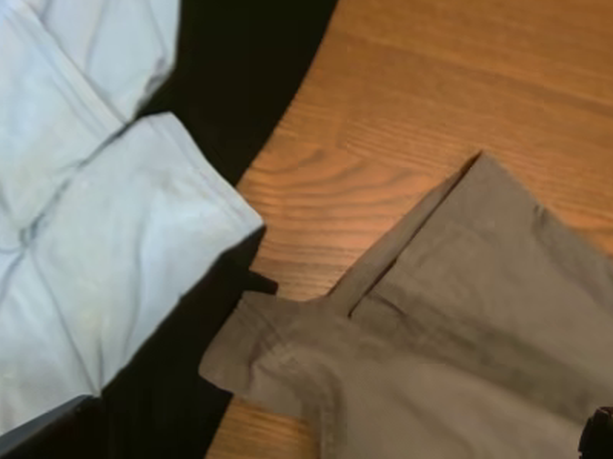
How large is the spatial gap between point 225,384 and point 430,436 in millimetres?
134

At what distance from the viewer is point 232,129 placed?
1.086 ft

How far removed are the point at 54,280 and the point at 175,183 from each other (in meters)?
0.085

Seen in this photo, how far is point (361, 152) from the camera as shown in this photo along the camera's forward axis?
0.342 metres

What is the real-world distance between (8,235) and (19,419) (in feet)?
0.324

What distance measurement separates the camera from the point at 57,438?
8.2cm

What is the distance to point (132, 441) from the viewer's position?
11.38 inches

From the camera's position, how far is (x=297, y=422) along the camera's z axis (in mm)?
306

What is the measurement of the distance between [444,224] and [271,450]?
0.184m

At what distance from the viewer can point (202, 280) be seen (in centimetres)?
30.6

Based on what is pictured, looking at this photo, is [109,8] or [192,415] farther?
[109,8]

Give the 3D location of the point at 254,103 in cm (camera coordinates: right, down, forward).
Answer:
(-3.4, -8.3, 33.7)

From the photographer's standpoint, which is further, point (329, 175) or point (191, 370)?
point (329, 175)

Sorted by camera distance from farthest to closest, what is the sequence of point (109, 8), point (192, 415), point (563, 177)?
point (563, 177) → point (109, 8) → point (192, 415)

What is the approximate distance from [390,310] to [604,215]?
17.3 centimetres

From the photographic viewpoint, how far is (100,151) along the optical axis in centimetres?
29.5

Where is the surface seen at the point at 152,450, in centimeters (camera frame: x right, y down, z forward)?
(-8.8, 12.8, 29.0)

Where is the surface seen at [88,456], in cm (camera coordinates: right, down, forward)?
(-3.9, 4.1, 9.1)

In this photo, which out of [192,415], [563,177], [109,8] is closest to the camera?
[192,415]

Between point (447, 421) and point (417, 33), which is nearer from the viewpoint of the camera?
point (447, 421)

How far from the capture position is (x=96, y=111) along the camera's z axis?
29.7 cm

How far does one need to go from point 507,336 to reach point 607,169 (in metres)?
0.147

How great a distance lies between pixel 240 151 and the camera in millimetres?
332
